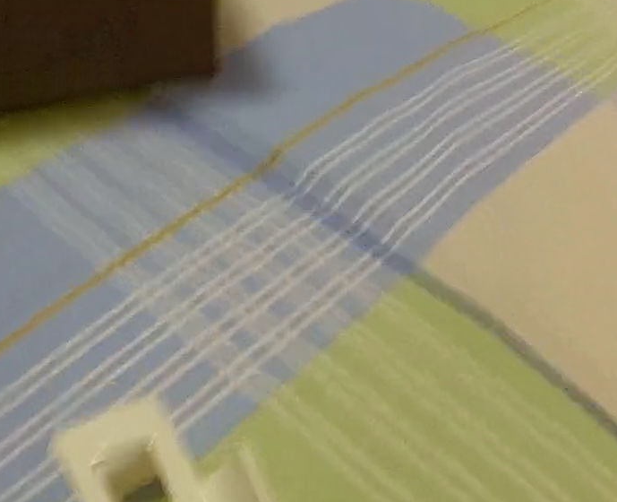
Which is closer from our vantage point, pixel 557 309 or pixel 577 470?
pixel 577 470

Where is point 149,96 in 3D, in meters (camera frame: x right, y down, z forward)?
(-0.070, -0.072, 0.298)

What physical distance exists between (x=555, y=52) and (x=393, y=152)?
0.15 m

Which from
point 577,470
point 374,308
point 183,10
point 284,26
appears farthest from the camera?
point 284,26

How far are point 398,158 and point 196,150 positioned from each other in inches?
3.29

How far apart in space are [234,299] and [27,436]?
82 millimetres

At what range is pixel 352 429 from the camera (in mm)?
198

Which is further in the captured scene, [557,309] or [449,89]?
[449,89]

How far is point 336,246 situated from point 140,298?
0.239ft

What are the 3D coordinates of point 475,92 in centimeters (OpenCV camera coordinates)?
(8.3, -7.9, 31.9)

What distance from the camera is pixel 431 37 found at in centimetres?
35.0

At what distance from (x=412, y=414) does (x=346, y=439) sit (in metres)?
0.02

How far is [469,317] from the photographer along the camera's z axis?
0.23m

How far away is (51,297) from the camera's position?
0.22 m

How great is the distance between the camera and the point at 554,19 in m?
0.39

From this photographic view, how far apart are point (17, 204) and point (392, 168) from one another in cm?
15.2

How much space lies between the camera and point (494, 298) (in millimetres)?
236

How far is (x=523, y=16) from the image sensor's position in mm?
381

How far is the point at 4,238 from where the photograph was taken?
0.24m

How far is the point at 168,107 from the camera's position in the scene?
0.963 feet

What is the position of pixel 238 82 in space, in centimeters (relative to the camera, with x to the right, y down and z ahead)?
(-3.1, -8.0, 30.8)

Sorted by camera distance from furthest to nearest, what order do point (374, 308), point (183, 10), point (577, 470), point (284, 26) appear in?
point (284, 26)
point (183, 10)
point (374, 308)
point (577, 470)

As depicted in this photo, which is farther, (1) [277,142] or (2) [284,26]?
(2) [284,26]
